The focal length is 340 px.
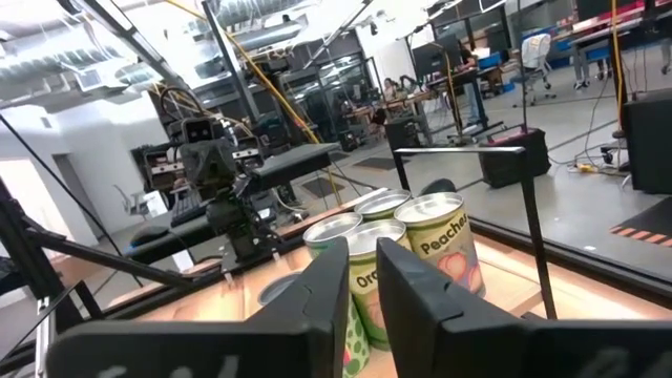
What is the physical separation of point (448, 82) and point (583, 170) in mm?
1836

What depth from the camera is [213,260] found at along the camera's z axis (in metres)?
0.848

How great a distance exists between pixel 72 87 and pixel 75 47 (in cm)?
72.7

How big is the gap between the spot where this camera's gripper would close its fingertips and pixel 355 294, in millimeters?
192

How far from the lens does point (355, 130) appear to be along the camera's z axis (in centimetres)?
527.3

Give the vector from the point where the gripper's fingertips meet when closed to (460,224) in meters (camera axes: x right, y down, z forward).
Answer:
(0.104, 0.012, 0.199)

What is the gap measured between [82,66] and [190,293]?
4.658m

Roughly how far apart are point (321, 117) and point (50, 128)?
3.704 m

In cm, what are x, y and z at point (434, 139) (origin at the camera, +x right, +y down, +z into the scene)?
(135.8, -69.6, 459.8)

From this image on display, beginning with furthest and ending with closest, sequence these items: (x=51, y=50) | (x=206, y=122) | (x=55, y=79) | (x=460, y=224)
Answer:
(x=55, y=79) → (x=51, y=50) → (x=206, y=122) → (x=460, y=224)

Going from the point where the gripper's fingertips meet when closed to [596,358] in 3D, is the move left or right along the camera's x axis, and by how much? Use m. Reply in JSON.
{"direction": "right", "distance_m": 0.017}

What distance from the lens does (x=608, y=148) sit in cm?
252.7

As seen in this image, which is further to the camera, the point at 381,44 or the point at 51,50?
the point at 381,44

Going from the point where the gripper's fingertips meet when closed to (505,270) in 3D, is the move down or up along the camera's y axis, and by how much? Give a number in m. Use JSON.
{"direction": "down", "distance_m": 0.066}

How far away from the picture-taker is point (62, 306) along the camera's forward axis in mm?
642

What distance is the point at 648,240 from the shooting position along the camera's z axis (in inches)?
62.34

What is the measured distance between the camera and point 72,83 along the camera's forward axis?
4383 mm

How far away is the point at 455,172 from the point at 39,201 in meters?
4.953

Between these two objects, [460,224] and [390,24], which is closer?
[460,224]

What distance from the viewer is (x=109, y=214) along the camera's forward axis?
487.2 centimetres

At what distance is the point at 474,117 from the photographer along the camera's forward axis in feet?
14.230

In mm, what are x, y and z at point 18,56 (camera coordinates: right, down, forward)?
(-3528, -1502, 3768)

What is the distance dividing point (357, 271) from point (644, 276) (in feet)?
0.915

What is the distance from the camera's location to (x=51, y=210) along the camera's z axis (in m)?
4.282

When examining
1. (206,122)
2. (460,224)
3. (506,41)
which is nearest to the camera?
(460,224)

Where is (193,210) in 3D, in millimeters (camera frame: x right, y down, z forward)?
(-470, 67, 1135)
